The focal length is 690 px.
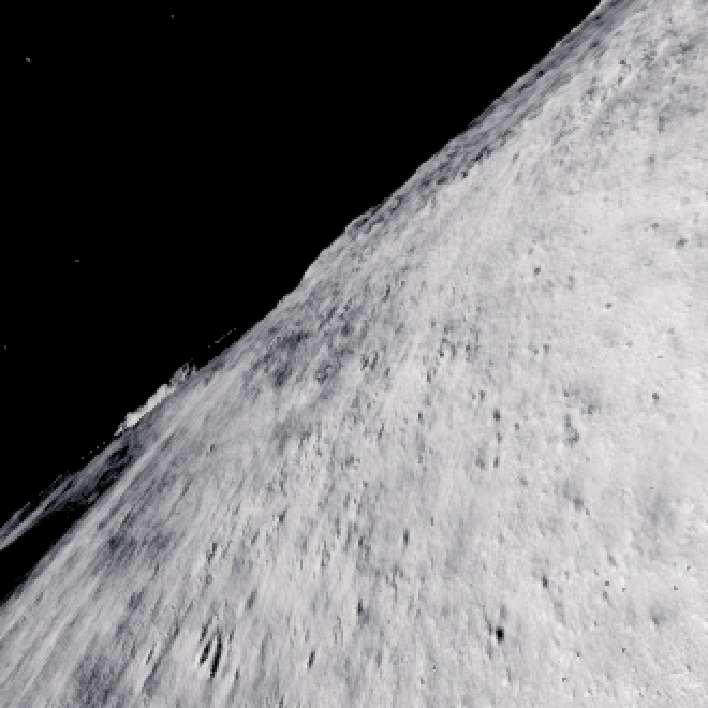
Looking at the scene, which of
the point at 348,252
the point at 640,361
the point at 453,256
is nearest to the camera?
the point at 640,361

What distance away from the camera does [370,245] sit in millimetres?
61599

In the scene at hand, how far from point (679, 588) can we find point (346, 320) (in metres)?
29.8

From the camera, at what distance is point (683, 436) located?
9.54 metres

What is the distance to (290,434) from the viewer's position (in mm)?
28408

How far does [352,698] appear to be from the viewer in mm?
12530

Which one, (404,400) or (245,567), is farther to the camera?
(245,567)

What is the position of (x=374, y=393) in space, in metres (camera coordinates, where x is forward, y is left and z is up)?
(22.90, -0.50, -1.18)

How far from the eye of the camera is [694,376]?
10.1 m

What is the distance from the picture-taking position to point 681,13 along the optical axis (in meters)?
22.6

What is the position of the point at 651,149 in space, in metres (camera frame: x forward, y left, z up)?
(16.34, -6.61, 4.75)

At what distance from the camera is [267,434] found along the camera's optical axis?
32.1 metres

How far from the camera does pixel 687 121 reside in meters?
15.5

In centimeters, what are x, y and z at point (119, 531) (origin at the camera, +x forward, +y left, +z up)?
(4362, 1523, -1119)

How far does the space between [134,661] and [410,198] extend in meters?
54.7

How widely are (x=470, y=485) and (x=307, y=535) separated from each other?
693 cm

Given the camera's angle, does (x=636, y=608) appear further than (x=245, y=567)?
No

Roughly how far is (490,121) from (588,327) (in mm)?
65563

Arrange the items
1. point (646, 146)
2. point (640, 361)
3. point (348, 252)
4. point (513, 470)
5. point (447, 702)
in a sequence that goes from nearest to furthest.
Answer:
1. point (447, 702)
2. point (640, 361)
3. point (513, 470)
4. point (646, 146)
5. point (348, 252)

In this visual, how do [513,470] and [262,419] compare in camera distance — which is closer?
[513,470]

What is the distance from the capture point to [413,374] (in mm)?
20891

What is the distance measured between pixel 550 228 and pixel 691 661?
43.5 feet

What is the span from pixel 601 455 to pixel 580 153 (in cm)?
1363
